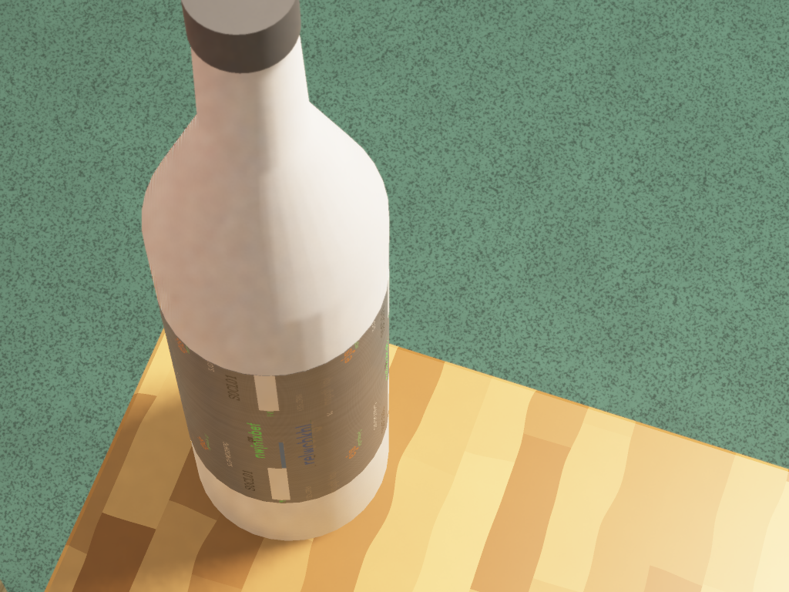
Which one is closer up, the spot at (238, 501) or the bottle @ (272, 281)? -> the bottle @ (272, 281)
Please report how much more distance separates the camera from the spot at (391, 152) than from the spot at (272, 444). -> ~0.95 m
Estimate how far from the lens the spot at (370, 401) is. -> ~0.65 m
Which is farther out, the spot at (266, 220) or the spot at (186, 118)? -> the spot at (186, 118)
From where this photo was taken, how far away is the spot at (340, 354)? -> ~0.59 m
Determine the distance from the spot at (186, 118) to the bottle @ (272, 281). -> ~1.07 m
